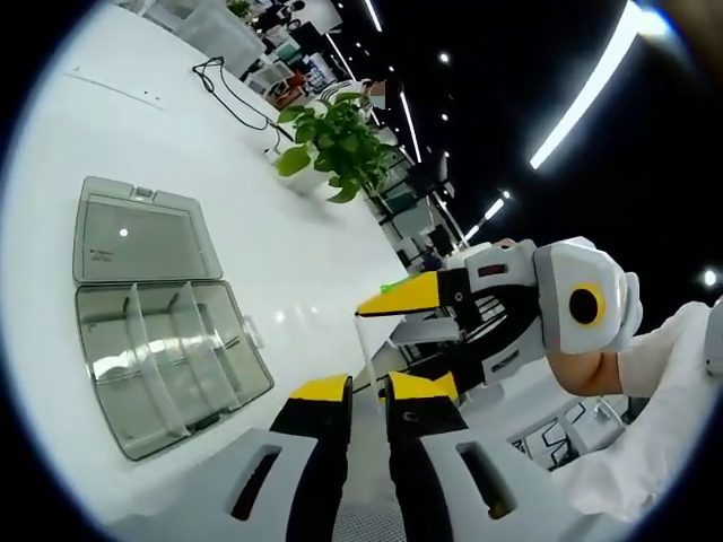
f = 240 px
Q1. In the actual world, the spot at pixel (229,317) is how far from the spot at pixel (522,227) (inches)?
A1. 190.4 inches

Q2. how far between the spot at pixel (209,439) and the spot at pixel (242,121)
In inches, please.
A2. 28.7 inches

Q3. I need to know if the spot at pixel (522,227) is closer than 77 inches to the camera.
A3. no

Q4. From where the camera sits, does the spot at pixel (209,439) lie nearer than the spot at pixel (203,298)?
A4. yes

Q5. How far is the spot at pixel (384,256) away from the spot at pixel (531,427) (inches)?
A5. 52.1 inches

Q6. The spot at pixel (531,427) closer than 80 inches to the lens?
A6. yes

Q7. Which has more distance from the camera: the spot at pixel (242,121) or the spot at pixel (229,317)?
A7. the spot at pixel (242,121)

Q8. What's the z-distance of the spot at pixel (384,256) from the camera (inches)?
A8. 50.5 inches

